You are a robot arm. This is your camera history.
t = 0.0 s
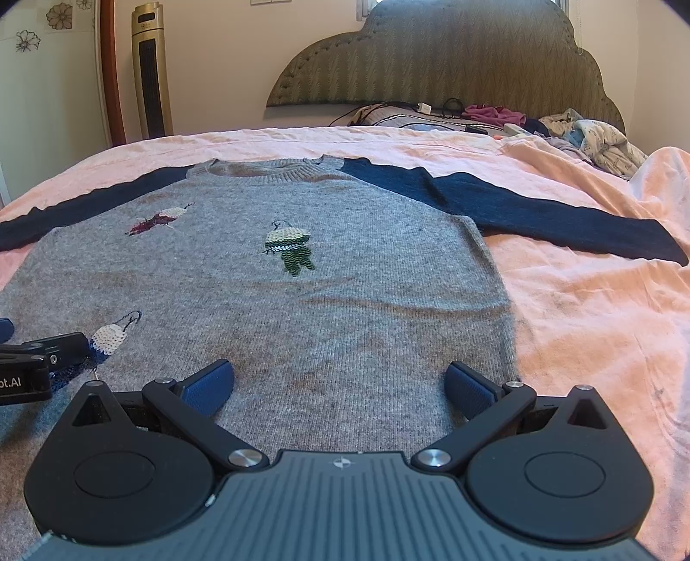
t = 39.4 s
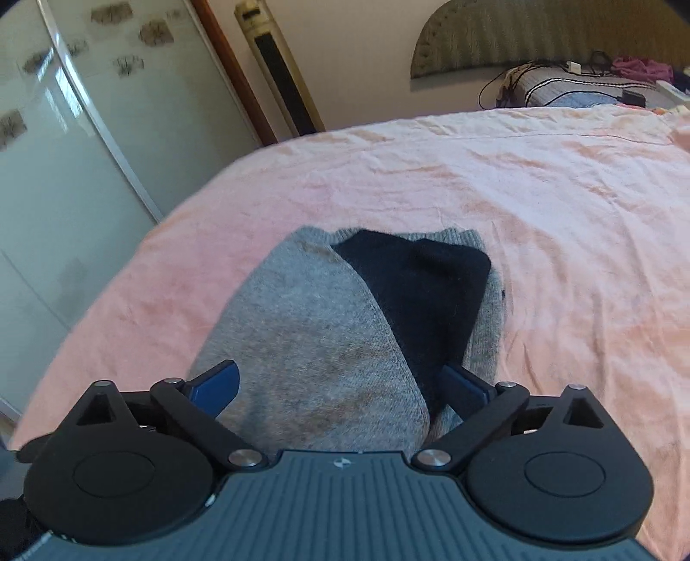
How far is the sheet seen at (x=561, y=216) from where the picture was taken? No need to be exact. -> 24 cm
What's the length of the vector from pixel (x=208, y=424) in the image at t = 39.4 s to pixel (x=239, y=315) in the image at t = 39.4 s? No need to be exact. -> 15 cm
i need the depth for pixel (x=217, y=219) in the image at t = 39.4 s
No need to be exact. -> 51 cm
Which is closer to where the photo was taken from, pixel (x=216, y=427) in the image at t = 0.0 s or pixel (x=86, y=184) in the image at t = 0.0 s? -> Pixel (x=216, y=427) in the image at t = 0.0 s
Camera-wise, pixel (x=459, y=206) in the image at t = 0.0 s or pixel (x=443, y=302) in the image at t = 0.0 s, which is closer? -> Pixel (x=443, y=302) in the image at t = 0.0 s
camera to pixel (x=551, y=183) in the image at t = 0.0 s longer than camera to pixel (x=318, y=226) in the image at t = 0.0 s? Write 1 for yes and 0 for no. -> 1
